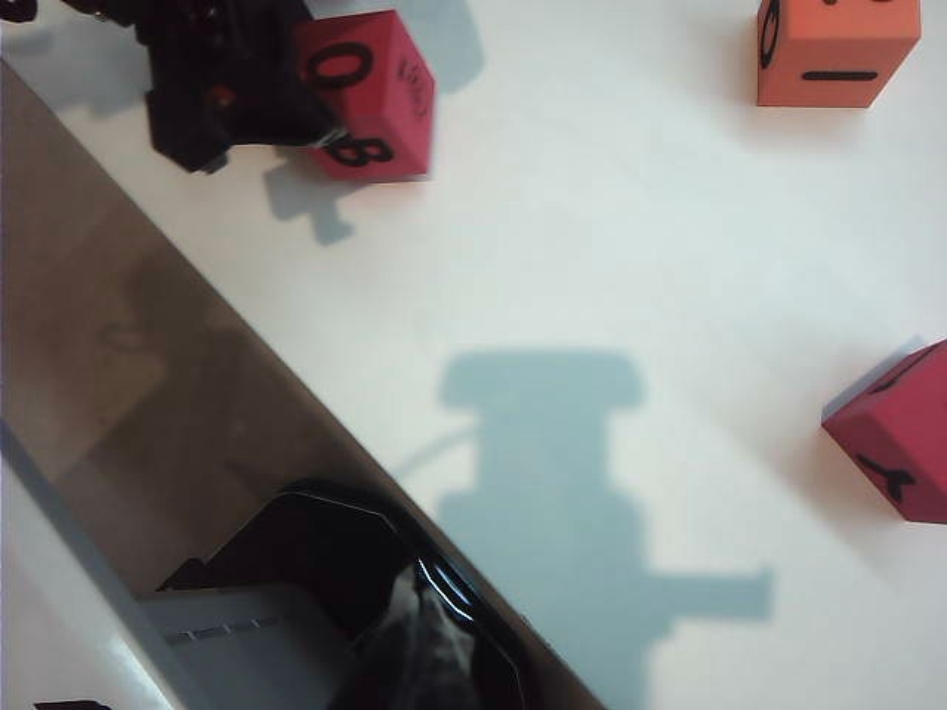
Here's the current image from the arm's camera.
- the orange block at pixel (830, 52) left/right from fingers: 0.15 meters to the right
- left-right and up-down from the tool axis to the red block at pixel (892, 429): 0.15 meters to the right and 0.07 meters down
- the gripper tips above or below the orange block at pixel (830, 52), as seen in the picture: below
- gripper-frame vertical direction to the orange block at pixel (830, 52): up
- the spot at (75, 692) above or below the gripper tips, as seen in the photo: below
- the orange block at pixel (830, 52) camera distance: 0.28 meters
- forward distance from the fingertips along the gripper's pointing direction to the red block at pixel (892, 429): 0.13 meters
